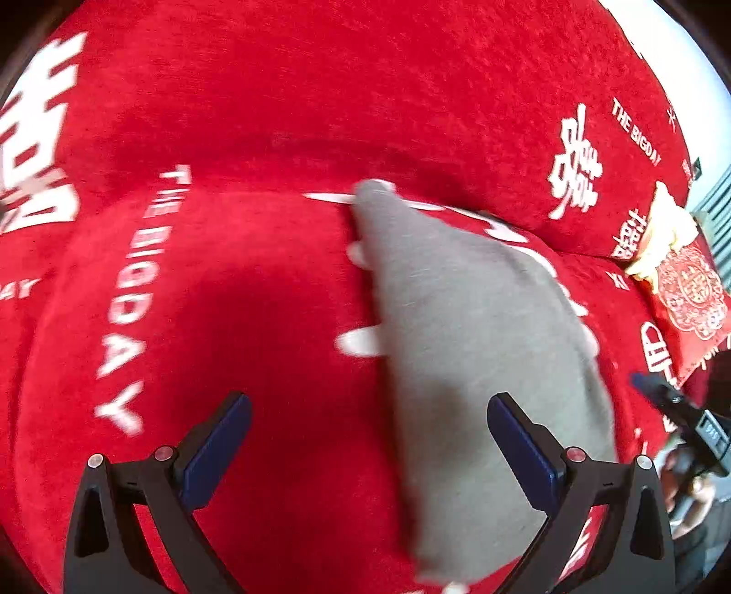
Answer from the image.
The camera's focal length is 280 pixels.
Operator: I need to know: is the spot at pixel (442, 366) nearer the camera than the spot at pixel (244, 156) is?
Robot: Yes
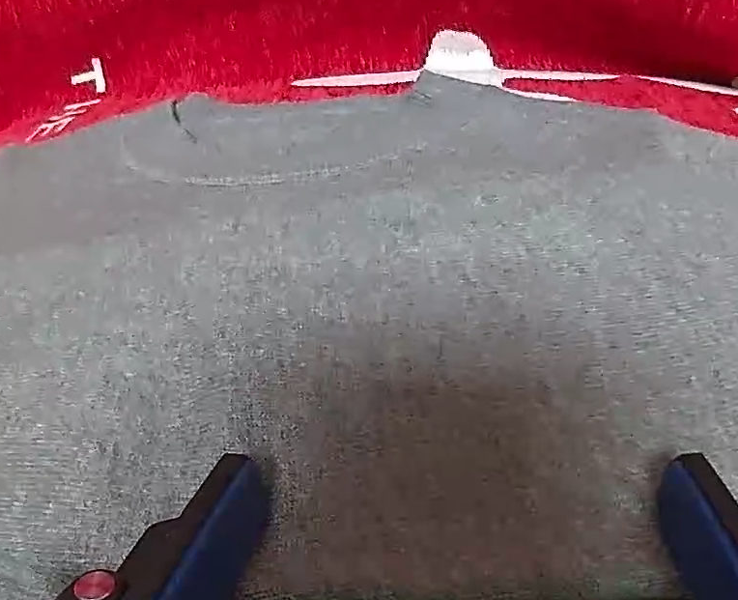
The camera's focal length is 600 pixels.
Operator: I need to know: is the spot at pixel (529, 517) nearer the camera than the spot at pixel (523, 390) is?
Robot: Yes
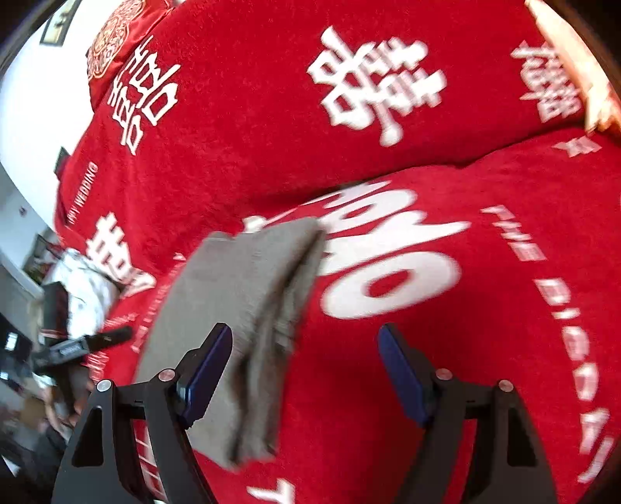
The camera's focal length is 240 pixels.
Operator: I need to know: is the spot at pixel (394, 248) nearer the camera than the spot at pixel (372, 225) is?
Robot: Yes
